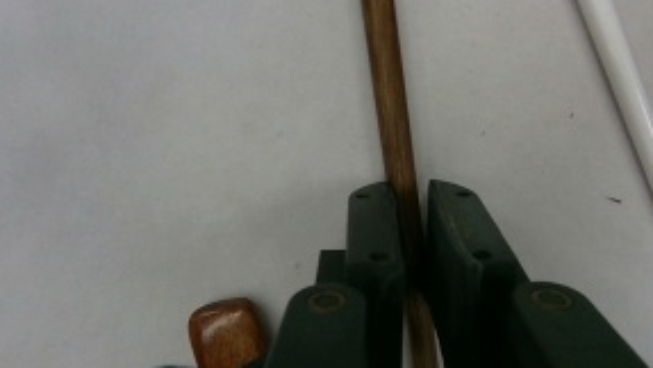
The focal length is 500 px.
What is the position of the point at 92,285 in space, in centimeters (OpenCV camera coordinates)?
(-5.1, 2.2, 11.2)

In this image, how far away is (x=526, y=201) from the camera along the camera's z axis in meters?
0.109

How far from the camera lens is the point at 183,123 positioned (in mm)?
109

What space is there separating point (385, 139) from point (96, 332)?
77 mm

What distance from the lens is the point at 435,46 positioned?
0.107 m

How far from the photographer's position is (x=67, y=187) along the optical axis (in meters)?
0.110

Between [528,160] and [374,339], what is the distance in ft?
0.198

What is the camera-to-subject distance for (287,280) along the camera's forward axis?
112 mm

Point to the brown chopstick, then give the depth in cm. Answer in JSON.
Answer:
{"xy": [383, 53], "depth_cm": 10.5}

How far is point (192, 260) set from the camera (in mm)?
111

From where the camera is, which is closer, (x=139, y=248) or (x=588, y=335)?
(x=588, y=335)

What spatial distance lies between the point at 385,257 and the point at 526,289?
2.1cm

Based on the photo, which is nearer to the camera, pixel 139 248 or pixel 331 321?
pixel 331 321

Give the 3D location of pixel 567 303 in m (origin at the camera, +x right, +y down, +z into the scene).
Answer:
(0.033, 0.017, 0.065)

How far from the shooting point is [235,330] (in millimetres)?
107

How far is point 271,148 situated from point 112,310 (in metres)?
0.050

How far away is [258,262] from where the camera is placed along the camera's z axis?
11.1 centimetres

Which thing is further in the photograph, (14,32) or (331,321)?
(14,32)
